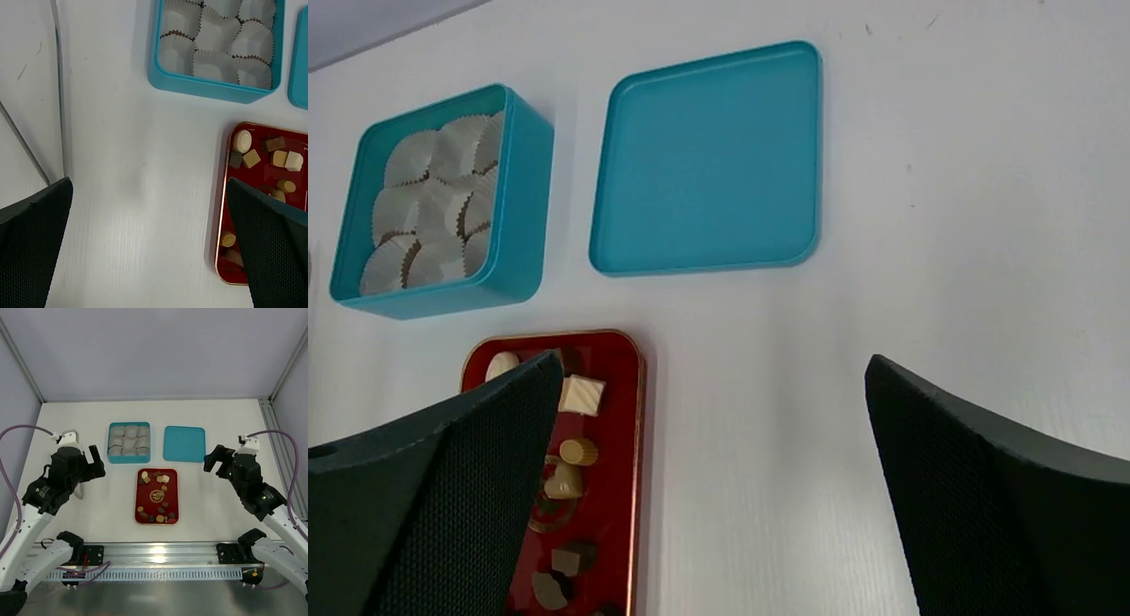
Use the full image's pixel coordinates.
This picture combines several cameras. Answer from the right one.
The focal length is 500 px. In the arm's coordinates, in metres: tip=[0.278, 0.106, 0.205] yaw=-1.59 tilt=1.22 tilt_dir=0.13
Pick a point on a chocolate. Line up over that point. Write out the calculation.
Chocolate: pixel (581, 394)
Spot straight below the gripper: (828, 422)
Gap right in the image ≈ -0.171 m
Gap up in the image ≈ 0.022 m
Image right, in the arm's axes = (cos(yaw), sin(yaw)) = (cos(-1.59), sin(-1.59)) = (-0.019, -1.000)
Image up, in the arm's axes = (-sin(yaw), cos(yaw)) = (1.000, -0.019)
Move = gap right · image right + gap up · image up = -0.171 · (-0.019, -1.000) + 0.022 · (1.000, -0.019) = (0.025, 0.171) m
Target = tip + move = (0.278, 0.106) + (0.025, 0.171) = (0.303, 0.277) m
Length of the move = √(0.025² + 0.171²) = 0.173 m
Already lined up (within 0.02 m)? 0.173 ≥ 0.02, so no
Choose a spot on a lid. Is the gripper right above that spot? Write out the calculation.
Lid: pixel (709, 159)
Spot straight below the gripper: (828, 422)
Gap right in the image ≈ -0.080 m
Gap up in the image ≈ 0.205 m
Image right, in the arm's axes = (cos(yaw), sin(yaw)) = (cos(-1.59), sin(-1.59)) = (-0.019, -1.000)
Image up, in the arm's axes = (-sin(yaw), cos(yaw)) = (1.000, -0.019)
Move = gap right · image right + gap up · image up = -0.080 · (-0.019, -1.000) + 0.205 · (1.000, -0.019) = (0.207, 0.076) m
Target = tip + move = (0.278, 0.106) + (0.207, 0.076) = (0.485, 0.182) m
Length of the move = √(0.207² + 0.076²) = 0.221 m
Lined up (within 0.02 m)? 0.221 ≥ 0.02, so no
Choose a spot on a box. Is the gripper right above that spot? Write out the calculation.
Box: pixel (520, 193)
Spot straight below the gripper: (828, 422)
Gap right in the image ≈ -0.232 m
Gap up in the image ≈ 0.187 m
Image right, in the arm's axes = (cos(yaw), sin(yaw)) = (cos(-1.59), sin(-1.59)) = (-0.019, -1.000)
Image up, in the arm's axes = (-sin(yaw), cos(yaw)) = (1.000, -0.019)
Move = gap right · image right + gap up · image up = -0.232 · (-0.019, -1.000) + 0.187 · (1.000, -0.019) = (0.191, 0.228) m
Target = tip + move = (0.278, 0.106) + (0.191, 0.228) = (0.469, 0.334) m
Length of the move = √(0.191² + 0.228²) = 0.297 m
Lined up (within 0.02 m)? 0.297 ≥ 0.02, so no
